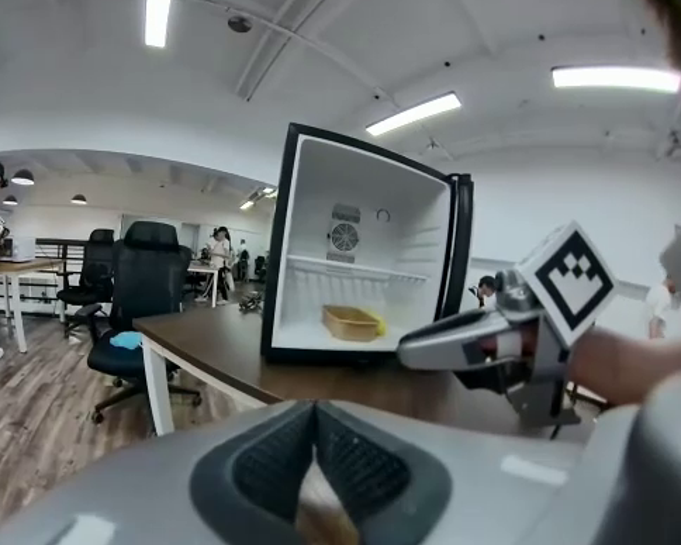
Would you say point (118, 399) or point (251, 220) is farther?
point (251, 220)

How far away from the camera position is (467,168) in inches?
131.26

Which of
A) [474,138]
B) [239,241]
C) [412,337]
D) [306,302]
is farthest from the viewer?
[239,241]

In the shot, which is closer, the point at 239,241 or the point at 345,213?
the point at 345,213

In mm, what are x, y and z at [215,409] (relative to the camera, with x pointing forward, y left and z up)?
(1037, 775, -867)

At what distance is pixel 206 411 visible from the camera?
0.982 meters

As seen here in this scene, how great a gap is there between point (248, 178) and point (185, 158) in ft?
3.199

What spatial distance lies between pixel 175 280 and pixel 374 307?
1.246 m

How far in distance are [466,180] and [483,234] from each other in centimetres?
337.2

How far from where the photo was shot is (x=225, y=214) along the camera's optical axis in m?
4.290

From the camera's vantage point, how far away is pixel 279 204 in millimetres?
375

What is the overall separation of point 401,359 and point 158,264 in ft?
4.859

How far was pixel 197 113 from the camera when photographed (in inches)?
89.86

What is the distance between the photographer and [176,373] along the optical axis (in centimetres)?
123.7

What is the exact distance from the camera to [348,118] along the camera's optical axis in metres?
3.294

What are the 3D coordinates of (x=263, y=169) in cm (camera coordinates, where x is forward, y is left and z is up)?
(312.1, 117.6, 167.5)

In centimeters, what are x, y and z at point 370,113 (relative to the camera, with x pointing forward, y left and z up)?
(302.6, -53.9, 251.4)

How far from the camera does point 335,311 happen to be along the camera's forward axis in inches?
22.98

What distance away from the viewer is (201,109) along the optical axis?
90.77 inches

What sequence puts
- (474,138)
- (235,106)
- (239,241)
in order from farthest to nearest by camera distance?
(239,241)
(474,138)
(235,106)

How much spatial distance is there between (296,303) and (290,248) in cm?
16.0

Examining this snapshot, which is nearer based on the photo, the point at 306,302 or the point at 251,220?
the point at 306,302

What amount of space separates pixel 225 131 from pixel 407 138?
9.473 ft
